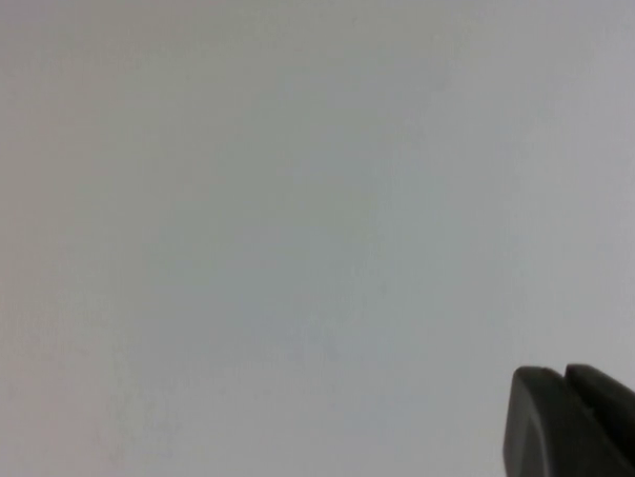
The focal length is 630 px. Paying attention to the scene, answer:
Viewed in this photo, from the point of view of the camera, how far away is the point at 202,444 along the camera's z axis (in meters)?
0.570

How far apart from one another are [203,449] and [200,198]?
0.226 metres

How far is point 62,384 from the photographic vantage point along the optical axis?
57.0 centimetres

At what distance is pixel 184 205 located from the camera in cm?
56.2

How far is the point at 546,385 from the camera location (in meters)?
0.101

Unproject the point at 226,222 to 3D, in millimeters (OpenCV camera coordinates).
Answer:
(-81, -14, 563)

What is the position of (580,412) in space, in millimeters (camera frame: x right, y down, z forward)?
(38, 25, 92)

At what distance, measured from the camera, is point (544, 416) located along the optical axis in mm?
92

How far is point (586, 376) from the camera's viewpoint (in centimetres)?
10.6

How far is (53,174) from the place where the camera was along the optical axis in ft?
1.841

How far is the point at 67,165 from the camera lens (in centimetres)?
56.1

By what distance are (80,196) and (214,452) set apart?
0.848 ft

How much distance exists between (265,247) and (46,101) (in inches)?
8.98

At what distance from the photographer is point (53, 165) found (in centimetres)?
56.1

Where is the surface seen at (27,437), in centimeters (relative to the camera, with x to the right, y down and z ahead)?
(-26.1, 18.0, 57.0)
